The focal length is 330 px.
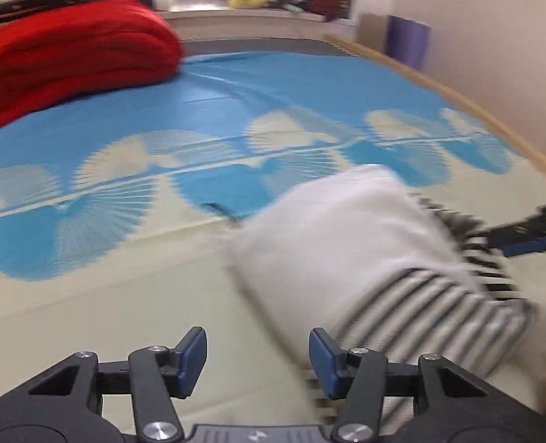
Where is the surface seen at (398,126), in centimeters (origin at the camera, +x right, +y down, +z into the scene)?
(29.2, -22.7, 71.4)

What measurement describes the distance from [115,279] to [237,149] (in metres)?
0.314

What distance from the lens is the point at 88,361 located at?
7.9 cm

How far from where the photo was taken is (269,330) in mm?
295

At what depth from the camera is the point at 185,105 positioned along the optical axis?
68.7 centimetres

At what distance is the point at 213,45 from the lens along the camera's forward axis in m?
1.150

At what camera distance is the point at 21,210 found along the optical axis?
38.4cm

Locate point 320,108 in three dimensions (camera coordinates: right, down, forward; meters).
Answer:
(0.110, -0.261, 0.728)

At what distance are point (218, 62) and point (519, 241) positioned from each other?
1.013m

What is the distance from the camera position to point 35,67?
577 mm

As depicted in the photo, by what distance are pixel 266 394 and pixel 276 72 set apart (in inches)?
35.76

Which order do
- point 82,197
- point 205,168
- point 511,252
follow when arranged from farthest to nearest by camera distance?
point 205,168 → point 82,197 → point 511,252

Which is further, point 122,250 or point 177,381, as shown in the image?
point 122,250

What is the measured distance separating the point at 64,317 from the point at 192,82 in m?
0.713

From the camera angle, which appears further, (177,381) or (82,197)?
(82,197)

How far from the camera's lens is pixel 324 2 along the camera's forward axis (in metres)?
1.368

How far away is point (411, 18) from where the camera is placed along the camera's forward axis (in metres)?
1.360

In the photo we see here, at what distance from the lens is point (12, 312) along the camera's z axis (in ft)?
0.861

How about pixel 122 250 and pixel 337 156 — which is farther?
pixel 337 156

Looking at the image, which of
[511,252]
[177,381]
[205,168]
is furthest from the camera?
[205,168]

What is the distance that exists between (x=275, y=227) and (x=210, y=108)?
1.551 feet

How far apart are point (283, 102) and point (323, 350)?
703 millimetres

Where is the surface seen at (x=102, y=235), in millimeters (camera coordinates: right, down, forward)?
(-209, 13, 367)
